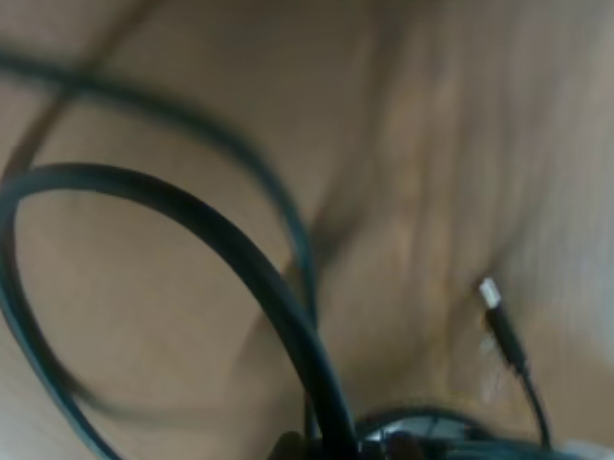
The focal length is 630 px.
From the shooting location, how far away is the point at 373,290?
24.4 cm

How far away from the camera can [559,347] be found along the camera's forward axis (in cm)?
41.0

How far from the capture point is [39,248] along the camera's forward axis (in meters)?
0.155

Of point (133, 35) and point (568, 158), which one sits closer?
point (133, 35)

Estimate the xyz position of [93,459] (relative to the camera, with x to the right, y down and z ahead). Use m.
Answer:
(-0.073, 0.079, 0.217)

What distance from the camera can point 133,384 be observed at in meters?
0.203

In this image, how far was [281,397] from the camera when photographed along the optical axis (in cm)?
25.6

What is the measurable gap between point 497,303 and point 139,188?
0.213 m

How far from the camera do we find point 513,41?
7.78 inches

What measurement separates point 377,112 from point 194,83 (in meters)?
0.060

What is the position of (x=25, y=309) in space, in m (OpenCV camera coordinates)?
(-0.072, 0.021, 0.164)

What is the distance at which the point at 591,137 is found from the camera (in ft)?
0.857

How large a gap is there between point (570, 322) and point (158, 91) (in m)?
0.333

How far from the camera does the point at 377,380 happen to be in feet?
0.965

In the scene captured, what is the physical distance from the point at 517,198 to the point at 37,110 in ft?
0.631

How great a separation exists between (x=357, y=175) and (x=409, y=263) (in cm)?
6.2

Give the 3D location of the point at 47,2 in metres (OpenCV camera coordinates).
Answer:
(-0.049, -0.043, 0.123)

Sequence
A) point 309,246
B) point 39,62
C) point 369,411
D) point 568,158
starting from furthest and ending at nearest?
point 369,411
point 568,158
point 309,246
point 39,62

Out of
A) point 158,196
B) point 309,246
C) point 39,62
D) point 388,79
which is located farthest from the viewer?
point 309,246

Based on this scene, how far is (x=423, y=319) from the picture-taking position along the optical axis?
0.281 m

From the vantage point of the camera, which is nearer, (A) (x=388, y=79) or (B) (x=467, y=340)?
(A) (x=388, y=79)

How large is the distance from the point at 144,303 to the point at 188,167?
0.046 meters

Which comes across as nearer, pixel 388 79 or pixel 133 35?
pixel 133 35
